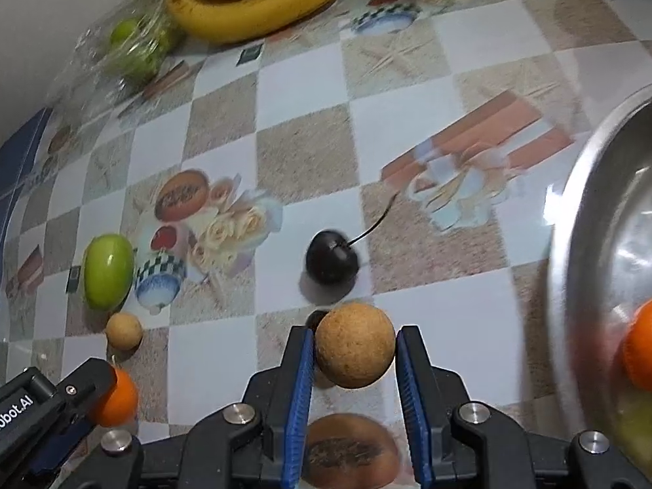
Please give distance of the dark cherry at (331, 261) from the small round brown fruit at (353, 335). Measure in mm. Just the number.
74

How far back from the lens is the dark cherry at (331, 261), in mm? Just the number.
184

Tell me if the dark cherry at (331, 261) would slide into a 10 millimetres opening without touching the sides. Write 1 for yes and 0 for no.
0

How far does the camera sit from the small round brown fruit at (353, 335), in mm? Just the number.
113

